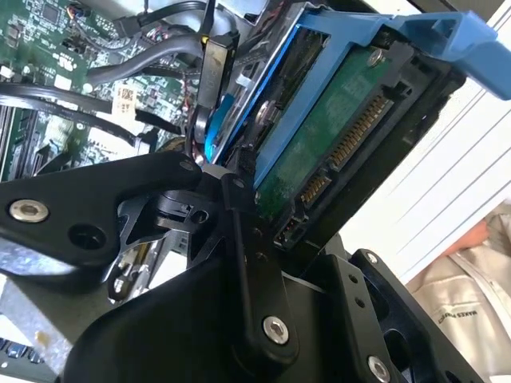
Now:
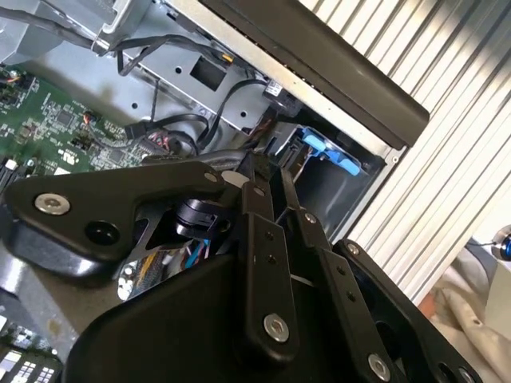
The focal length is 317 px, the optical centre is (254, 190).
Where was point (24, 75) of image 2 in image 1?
out of view
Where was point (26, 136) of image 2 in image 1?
[16, 38]
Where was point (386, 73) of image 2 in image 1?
out of view
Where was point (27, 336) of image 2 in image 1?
hidden
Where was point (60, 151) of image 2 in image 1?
[55, 55]
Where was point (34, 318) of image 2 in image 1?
on the gripper
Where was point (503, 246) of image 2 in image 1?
out of view
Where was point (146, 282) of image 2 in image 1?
hidden
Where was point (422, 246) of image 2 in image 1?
[482, 168]
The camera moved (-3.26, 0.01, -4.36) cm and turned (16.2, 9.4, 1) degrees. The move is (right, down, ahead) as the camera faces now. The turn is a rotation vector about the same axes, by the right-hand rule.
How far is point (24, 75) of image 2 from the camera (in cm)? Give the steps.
Same point in image 1: out of view, so can't triangulate
Depth ≈ 29.2 cm
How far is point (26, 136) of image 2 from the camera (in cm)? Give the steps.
Same point in image 1: (16, 38)
Lens distortion: small
With the camera's turn undone = (16, 38) rotated by (-16.2, -9.4, -1) degrees = (-50, 128)
Shift in x = -50 - 26 = -76 px
Pixels from centre = -50 - 254 = -304 px
Depth = (focal length × move right - pixels from centre × move ahead) / shift = (317 × (-3.26) - (-304) × (-4.36)) / (-76) = (-1033.42 - 1325.44) / (-76) = -2358.86 / (-76) = 31.0 cm
